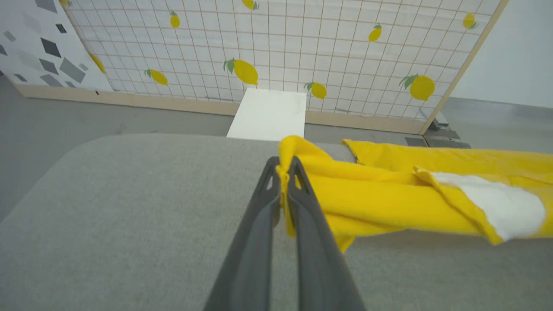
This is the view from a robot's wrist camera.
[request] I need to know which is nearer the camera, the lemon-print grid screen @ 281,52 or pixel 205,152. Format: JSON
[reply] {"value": "pixel 205,152"}
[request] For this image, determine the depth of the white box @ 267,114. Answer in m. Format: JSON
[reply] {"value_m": 0.668}
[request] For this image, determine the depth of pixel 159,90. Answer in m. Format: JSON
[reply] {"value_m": 0.818}
